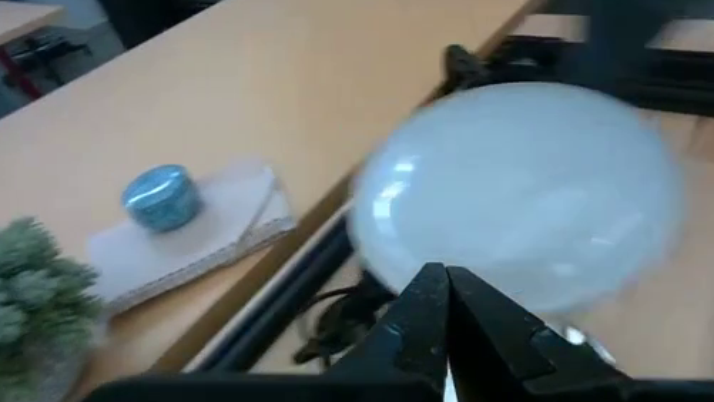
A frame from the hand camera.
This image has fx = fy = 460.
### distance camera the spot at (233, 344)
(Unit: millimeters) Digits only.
300

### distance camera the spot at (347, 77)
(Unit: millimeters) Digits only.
604

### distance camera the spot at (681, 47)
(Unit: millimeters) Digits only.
440

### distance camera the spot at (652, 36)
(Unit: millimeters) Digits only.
131

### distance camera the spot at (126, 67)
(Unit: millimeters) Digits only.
882

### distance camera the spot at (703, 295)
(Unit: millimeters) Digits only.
252

